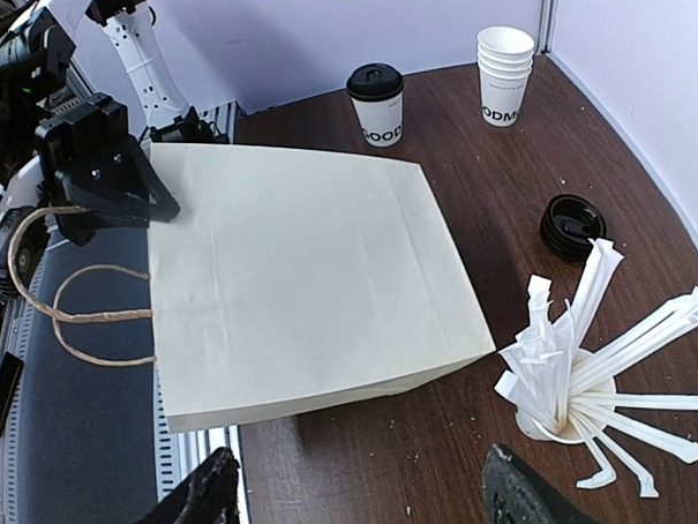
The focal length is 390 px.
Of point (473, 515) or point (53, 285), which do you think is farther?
point (53, 285)

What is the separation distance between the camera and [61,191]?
0.681ft

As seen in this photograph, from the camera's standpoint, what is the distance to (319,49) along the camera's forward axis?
0.71 meters

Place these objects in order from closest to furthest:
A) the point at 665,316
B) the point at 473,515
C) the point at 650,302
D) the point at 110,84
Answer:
the point at 665,316 < the point at 473,515 < the point at 650,302 < the point at 110,84

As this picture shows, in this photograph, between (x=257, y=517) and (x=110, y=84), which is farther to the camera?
(x=110, y=84)

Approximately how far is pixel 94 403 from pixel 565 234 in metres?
0.70

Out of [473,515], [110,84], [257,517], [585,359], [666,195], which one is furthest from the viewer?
[110,84]

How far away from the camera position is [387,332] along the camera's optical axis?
268mm

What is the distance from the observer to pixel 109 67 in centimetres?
63.3

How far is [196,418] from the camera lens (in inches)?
7.94

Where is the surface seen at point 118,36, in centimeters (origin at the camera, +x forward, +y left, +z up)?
(41.2, 31.9, 30.9)

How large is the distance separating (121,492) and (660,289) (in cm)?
78.9

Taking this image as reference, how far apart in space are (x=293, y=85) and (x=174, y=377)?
0.73 m

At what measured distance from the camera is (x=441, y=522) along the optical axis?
34.8 centimetres

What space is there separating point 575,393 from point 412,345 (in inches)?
7.51

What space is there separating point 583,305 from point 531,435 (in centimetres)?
17.8

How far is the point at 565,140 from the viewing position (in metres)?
0.58

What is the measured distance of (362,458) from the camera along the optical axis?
400 millimetres

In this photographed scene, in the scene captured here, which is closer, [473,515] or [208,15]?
[473,515]

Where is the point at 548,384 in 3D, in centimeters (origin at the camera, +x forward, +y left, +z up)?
(24.6, -14.2, -8.8)

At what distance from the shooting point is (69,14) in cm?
26.1

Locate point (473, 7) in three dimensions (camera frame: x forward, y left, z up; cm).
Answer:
(66.8, -25.7, 52.9)

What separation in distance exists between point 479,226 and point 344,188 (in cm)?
28.0
